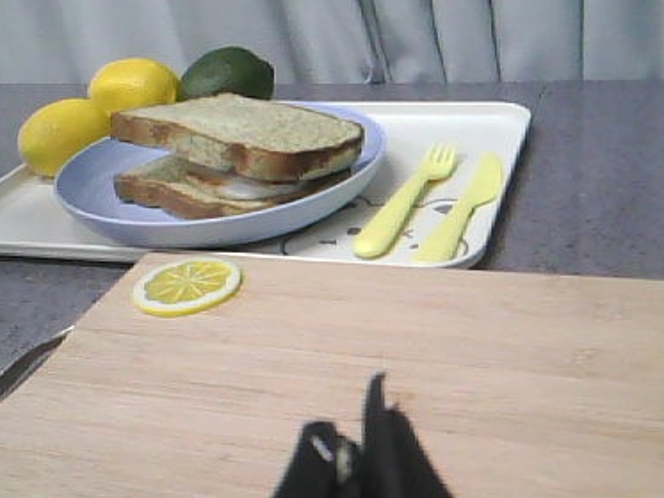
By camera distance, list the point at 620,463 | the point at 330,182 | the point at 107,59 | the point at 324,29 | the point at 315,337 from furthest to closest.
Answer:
the point at 107,59 → the point at 324,29 → the point at 330,182 → the point at 315,337 → the point at 620,463

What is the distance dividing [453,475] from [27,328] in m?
0.279

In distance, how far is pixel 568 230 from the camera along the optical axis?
52.5cm

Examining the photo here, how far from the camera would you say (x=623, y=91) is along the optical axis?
28.46 inches

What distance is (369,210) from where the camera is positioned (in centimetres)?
57.4

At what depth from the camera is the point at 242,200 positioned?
54.1cm

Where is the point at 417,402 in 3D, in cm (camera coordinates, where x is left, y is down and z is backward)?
(-3.6, 6.5, -37.0)

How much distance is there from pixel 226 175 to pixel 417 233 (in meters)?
0.126

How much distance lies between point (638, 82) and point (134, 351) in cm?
50.8

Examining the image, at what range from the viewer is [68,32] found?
3.007 ft

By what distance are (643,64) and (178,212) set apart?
0.427m

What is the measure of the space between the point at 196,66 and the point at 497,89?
0.858ft

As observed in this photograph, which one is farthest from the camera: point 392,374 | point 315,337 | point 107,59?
point 107,59

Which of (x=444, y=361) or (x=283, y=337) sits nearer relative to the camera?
(x=444, y=361)

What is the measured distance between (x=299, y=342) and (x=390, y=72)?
459 mm

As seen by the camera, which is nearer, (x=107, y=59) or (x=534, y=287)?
(x=534, y=287)

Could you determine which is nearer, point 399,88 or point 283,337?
point 283,337

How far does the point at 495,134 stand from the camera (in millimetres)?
664

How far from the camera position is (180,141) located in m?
0.548

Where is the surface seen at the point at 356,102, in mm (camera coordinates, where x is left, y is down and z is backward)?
(-22, -132, -786)

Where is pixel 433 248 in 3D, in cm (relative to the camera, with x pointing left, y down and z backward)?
(-5.9, -0.1, -50.8)

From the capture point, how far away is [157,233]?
20.60 inches

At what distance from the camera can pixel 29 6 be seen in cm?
91.0
